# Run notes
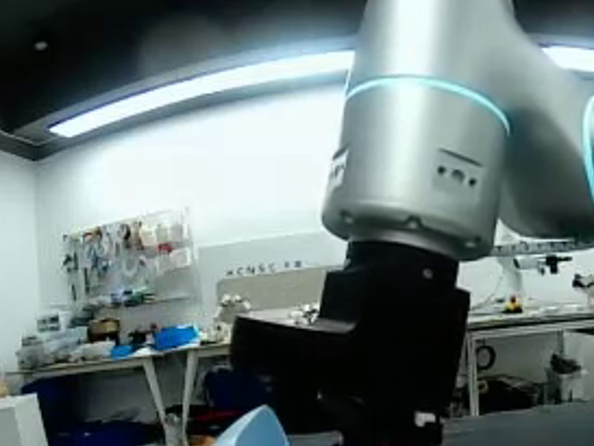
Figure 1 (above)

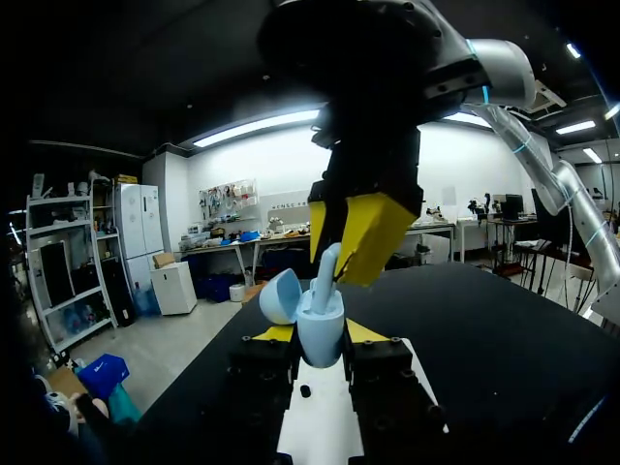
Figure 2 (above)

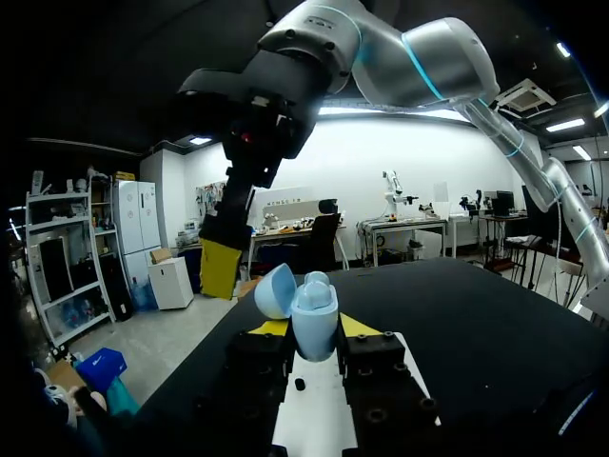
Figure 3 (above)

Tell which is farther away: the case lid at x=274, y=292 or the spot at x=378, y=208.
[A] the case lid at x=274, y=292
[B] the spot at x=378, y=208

[B] the spot at x=378, y=208

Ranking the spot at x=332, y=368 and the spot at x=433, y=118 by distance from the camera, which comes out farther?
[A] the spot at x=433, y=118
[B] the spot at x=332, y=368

[A] the spot at x=433, y=118

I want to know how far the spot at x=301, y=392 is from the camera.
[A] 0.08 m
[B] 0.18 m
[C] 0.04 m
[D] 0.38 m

[B] 0.18 m

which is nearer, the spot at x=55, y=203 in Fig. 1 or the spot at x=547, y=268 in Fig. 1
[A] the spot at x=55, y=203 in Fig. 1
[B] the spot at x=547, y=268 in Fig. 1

[B] the spot at x=547, y=268 in Fig. 1

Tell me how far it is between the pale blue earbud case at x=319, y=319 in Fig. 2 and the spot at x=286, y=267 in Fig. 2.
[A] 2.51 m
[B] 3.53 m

[A] 2.51 m

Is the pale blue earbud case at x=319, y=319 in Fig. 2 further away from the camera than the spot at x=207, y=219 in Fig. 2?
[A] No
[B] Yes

[A] No

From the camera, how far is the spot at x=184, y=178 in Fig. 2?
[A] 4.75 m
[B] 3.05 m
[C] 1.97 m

[B] 3.05 m

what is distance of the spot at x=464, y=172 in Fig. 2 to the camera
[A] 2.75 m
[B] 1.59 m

[A] 2.75 m

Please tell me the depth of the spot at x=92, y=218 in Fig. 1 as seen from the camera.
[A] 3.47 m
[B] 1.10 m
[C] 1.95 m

[A] 3.47 m

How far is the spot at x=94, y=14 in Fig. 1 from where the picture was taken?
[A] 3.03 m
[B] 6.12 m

[A] 3.03 m

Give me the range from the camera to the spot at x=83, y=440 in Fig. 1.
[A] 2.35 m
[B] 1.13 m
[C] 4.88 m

[A] 2.35 m

